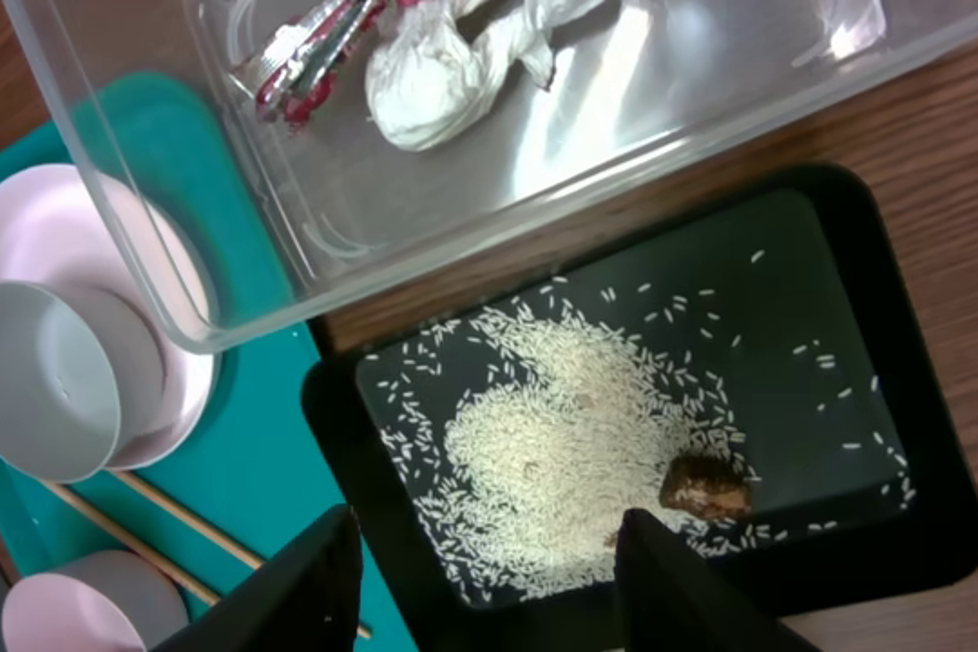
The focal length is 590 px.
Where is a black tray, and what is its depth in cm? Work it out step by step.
Location: (890, 383)
Opposite edges: (374, 552), (927, 356)
Size in pixels = sqrt((927 - 374)^2 + (552 - 356)^2) = 587 px
True size: about 27.4 cm
Distance = focal length * true size / size in pixels = 590 * 27.4 / 587 = 27.5 cm
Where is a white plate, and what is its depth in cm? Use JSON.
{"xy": [84, 225], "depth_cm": 35.5}
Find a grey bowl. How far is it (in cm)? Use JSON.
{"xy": [37, 379], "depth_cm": 37.3}
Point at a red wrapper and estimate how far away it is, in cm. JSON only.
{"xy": [312, 57], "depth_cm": 23.6}
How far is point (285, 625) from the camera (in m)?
0.063
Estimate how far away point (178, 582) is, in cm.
40.1
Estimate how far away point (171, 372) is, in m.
0.357
